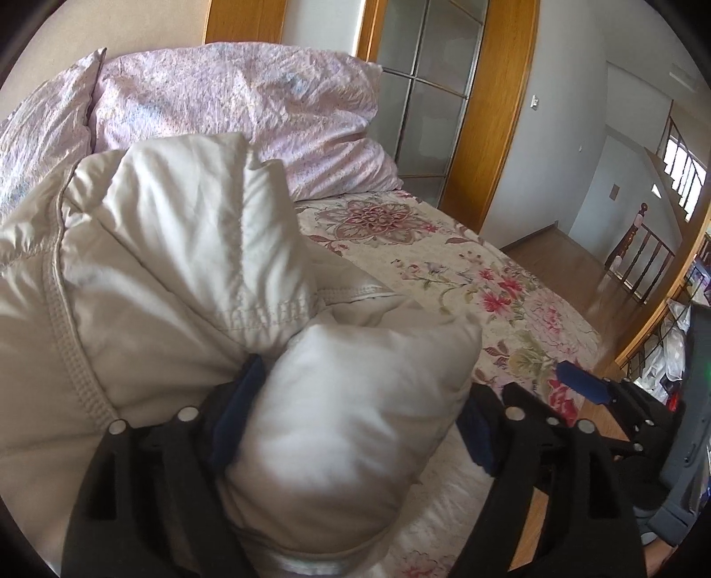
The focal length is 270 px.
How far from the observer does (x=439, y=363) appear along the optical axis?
89 mm

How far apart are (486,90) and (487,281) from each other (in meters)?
1.305

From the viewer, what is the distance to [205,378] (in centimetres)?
9.5

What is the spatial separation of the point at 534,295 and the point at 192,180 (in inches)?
16.59

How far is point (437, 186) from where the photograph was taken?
1427 mm

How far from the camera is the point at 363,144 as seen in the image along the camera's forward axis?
0.473m

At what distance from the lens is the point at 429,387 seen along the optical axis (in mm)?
85

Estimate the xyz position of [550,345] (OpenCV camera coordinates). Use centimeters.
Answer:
(24.2, 6.7, 26.8)

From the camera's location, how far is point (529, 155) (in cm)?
127.8

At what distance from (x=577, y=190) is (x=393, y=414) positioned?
4.156 m

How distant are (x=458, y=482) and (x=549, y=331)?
239mm

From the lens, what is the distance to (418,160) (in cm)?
122.6

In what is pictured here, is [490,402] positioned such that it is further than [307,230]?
No

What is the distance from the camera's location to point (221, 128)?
12.13 inches

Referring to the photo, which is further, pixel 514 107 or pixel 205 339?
pixel 514 107

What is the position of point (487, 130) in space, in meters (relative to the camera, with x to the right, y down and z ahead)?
(0.686, -0.823, 1.108)

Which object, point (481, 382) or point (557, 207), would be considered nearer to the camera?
point (481, 382)

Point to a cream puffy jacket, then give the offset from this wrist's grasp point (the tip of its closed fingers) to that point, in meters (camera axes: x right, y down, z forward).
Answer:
(178, 276), offset (-0.071, -0.041, -0.035)

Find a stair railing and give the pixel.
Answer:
(645,254)
